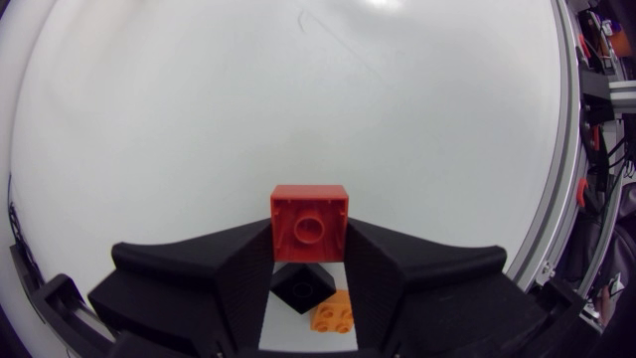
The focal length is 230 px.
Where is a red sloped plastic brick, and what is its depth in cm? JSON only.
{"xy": [308, 205], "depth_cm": 9.7}
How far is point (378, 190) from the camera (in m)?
0.15
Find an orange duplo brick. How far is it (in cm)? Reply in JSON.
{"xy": [332, 314], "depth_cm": 13.4}
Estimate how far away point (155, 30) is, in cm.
13.6
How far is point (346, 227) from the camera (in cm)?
9.4
